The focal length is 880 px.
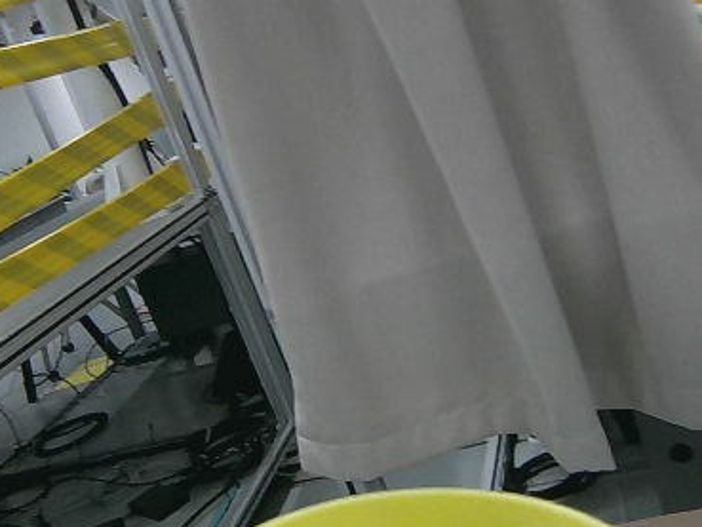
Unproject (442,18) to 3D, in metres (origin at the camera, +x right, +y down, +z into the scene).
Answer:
(0.090, -0.242, 0.871)

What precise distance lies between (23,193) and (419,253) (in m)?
1.017

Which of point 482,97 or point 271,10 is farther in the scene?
point 271,10

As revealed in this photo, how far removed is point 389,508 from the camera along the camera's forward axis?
18.4 cm

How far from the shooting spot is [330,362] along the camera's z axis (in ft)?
3.517

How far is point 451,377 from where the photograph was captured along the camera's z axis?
3.515 feet

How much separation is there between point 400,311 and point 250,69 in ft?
1.087

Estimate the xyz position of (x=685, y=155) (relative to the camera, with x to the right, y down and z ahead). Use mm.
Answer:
(333, -108, 877)

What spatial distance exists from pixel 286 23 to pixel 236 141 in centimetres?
14.4

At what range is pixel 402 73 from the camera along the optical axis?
0.881 m

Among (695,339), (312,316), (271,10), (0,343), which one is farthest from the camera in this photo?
(0,343)

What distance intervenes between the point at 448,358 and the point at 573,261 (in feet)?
0.622

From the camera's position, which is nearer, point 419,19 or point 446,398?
point 419,19

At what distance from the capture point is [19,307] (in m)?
1.688

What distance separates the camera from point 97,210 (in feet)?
6.448

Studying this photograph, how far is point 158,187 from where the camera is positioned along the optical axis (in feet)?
7.376

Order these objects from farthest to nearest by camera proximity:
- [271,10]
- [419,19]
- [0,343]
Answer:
[0,343] > [271,10] > [419,19]

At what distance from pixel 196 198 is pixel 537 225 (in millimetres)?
1496

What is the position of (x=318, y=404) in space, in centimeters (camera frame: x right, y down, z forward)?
(-4.0, 17.3, 108.7)

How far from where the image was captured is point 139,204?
7.011 feet

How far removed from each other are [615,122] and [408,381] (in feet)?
1.296

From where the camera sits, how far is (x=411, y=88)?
0.883 m
